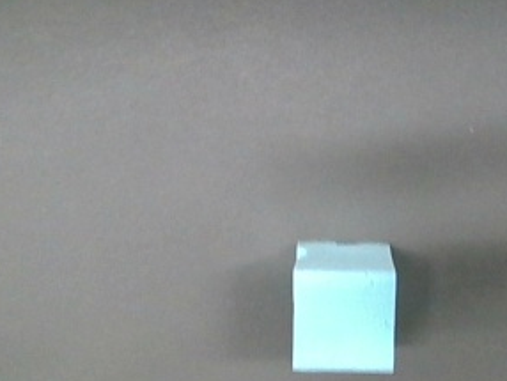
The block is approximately 56 mm in width.
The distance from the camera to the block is 379 mm.
